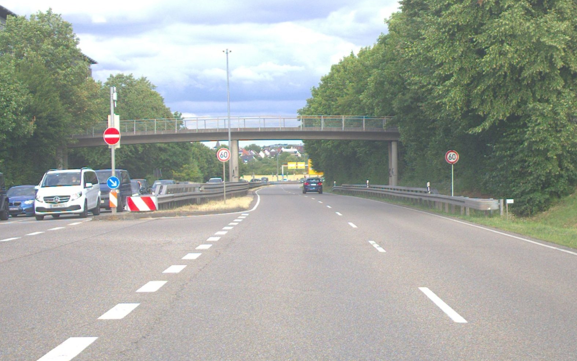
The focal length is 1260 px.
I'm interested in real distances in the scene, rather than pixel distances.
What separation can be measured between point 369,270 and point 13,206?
3284cm

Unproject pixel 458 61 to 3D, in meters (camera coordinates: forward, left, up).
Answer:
(47.43, -6.42, 4.45)

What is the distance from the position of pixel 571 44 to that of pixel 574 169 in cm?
485

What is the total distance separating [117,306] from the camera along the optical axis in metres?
14.4

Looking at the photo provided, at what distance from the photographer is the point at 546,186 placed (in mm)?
47421

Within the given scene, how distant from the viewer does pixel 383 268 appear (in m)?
20.4

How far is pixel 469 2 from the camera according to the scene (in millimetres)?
47974

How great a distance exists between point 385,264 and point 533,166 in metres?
28.4

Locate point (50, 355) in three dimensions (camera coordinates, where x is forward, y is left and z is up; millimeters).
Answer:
(10702, 2020, -1477)

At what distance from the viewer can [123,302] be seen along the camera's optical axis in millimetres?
14910

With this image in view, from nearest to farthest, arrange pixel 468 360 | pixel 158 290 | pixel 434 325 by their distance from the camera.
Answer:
pixel 468 360 → pixel 434 325 → pixel 158 290

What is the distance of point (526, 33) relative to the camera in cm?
4620

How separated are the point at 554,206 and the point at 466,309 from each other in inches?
1355

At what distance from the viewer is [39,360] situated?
10.3 meters

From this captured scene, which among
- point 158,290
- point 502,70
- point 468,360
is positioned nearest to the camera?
point 468,360

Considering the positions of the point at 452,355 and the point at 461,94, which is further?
the point at 461,94

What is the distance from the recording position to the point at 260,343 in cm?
1143

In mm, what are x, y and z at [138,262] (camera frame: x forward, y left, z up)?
(21501, 2555, -1384)

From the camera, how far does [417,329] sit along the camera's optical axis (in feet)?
40.6

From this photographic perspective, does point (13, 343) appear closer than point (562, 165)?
Yes

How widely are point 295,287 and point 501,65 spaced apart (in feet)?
99.8

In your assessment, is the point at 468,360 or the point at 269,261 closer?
the point at 468,360

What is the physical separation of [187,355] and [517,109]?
3782cm
